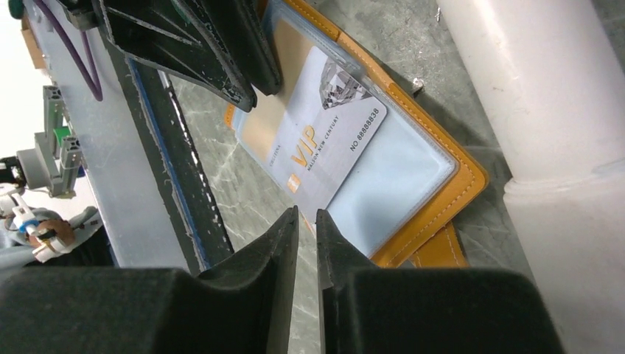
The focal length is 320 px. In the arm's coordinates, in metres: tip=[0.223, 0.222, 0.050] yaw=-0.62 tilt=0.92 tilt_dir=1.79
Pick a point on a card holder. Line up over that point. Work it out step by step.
Card holder: pixel (389, 217)
Where the gripper would land: (345, 199)
Offset right in the picture ≈ 0.028 m
Offset up in the picture ≈ -0.001 m
Picture right, in the arm's axes = (cos(yaw), sin(yaw)) = (cos(-0.62), sin(-0.62)) = (0.814, -0.581)
Picture up, in the arm's axes = (-sin(yaw), cos(yaw)) = (0.581, 0.814)
Move = offset right · picture right + offset up · picture up = 0.028 · (0.814, -0.581) + (-0.001) · (0.581, 0.814) = (0.022, -0.017) m
Target = tip + move = (0.223, 0.222) + (0.022, -0.017) = (0.245, 0.205) m
Length of the move = √(0.022² + (-0.017)²) = 0.028 m
Lined up already (within 0.02 m)? 0.028 ≥ 0.02, so no
